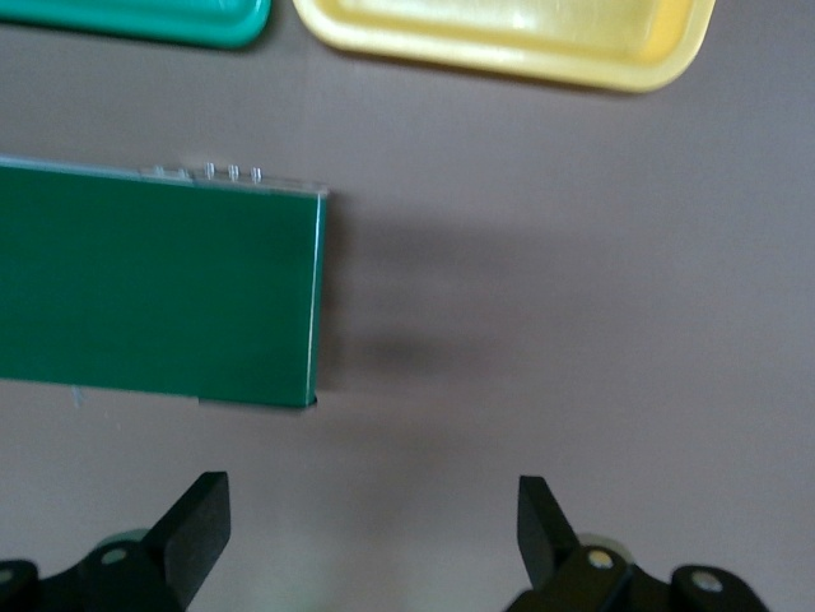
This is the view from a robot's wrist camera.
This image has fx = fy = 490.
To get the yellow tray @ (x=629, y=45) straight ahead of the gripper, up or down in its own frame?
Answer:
up
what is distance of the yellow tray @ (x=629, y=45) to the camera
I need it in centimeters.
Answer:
33.6
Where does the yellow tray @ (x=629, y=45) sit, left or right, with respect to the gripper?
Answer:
right
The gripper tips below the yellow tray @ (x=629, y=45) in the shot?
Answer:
yes
